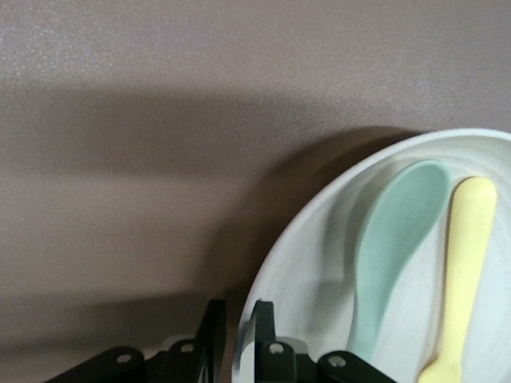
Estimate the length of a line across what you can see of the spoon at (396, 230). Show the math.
Actual size ≈ 8.3 cm
Edge pixels: (352, 321), (430, 161)
Size in the image = √((430 − 352)² + (321 − 161)²) = 178 px
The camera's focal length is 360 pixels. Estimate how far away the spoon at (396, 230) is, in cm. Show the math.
Depth = focal length × actual size / size in the image = 360 × 8.3 / 178 = 16.8 cm
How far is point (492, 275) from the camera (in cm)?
20.5
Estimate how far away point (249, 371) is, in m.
0.16
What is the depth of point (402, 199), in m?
0.16
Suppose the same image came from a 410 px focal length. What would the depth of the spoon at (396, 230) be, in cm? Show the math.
Depth = focal length × actual size / size in the image = 410 × 8.3 / 178 = 19.1 cm
